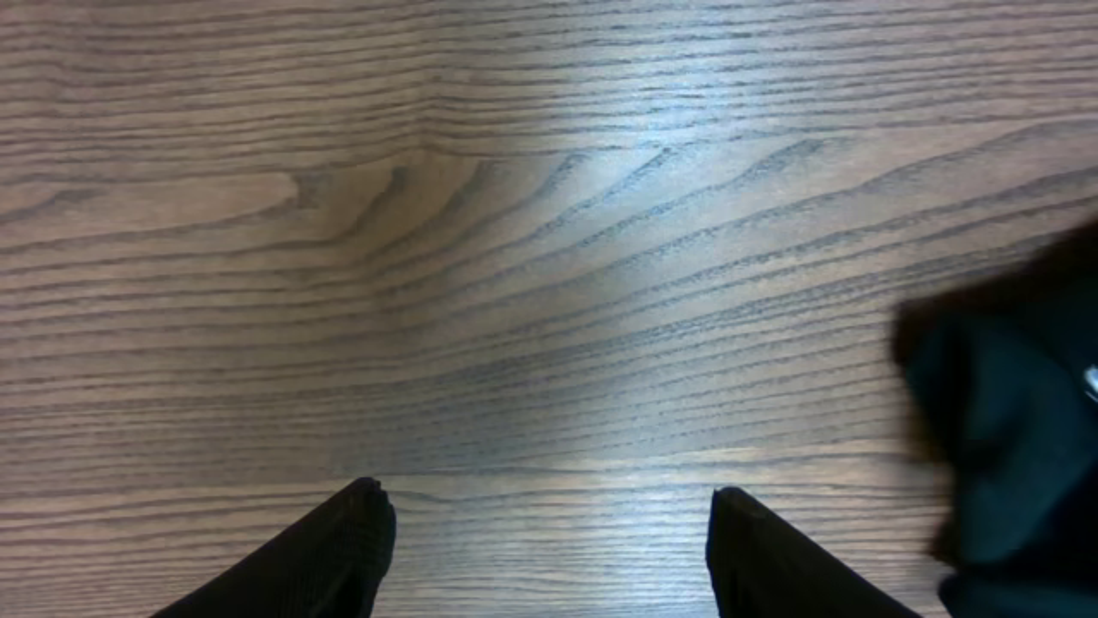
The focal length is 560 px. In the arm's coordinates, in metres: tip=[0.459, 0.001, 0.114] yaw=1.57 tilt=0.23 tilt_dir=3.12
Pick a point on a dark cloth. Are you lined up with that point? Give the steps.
Dark cloth: at (1001, 363)
Going straight down, the gripper lands at: (547, 327)
Offset right in the image ≈ 0.168 m
Offset up in the image ≈ -0.009 m
Image right, in the arm's axes = (cos(yaw), sin(yaw)) = (cos(1.57), sin(1.57)) = (0.001, 1.000)
Image up, in the arm's axes = (-sin(yaw), cos(yaw)) = (-1.000, 0.001)
Move = offset right × image right + offset up × image up = 0.168 × (0.001, 1.000) + (-0.009) × (-1.000, 0.001) = (0.009, 0.168) m
Goal = tip + move = (0.459, 0.001) + (0.009, 0.168) = (0.468, 0.169) m
Distance to move = √(0.009² + 0.168²) = 0.168 m
Lined up (within 0.02 m)? 0.168 ≥ 0.02, so no
